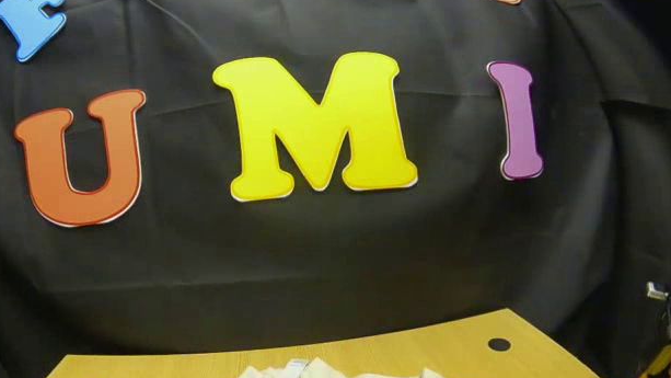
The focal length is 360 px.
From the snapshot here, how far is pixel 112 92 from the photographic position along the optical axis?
54.2 cm

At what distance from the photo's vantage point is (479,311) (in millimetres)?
711

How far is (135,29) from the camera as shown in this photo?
54.9cm

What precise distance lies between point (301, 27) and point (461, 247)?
0.554m

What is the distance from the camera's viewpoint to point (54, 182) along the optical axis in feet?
1.686

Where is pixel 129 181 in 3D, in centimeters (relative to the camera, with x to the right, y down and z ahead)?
(-35.7, -2.9, 54.5)

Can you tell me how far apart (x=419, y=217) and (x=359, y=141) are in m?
0.185

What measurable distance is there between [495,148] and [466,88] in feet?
0.465

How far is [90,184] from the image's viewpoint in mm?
531

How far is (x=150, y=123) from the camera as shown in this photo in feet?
1.814

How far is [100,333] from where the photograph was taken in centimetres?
53.6

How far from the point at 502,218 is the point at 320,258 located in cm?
40.6

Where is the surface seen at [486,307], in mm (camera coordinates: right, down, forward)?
(363, 267, 709)

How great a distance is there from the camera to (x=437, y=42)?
0.665 metres

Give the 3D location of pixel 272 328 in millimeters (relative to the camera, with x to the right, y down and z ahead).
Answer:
(-110, 294, 601)

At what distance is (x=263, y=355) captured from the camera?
0.584 m

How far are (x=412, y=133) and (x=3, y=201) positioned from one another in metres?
0.817

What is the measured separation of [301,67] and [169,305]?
1.815 feet
